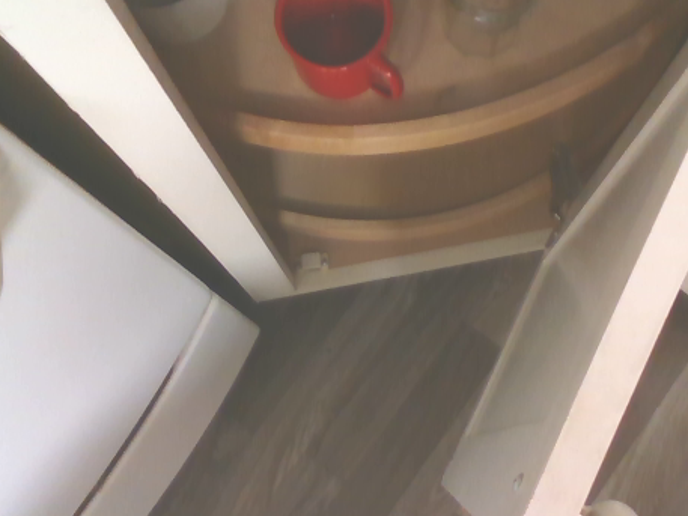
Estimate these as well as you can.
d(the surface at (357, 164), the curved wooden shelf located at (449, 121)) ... 13.6 in.
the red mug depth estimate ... 30.4 in.
